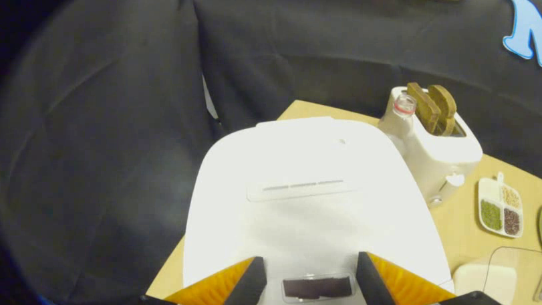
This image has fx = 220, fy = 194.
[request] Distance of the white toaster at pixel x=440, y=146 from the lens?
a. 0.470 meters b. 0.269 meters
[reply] b
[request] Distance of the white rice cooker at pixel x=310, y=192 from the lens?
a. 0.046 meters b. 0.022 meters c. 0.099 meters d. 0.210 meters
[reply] d
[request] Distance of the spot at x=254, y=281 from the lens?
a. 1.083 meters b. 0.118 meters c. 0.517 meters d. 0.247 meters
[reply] b
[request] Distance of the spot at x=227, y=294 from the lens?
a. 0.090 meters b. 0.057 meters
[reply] a
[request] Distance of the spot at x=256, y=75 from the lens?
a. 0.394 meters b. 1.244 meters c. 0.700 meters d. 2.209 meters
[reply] c
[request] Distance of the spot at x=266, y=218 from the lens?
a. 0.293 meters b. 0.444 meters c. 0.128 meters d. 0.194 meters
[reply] d
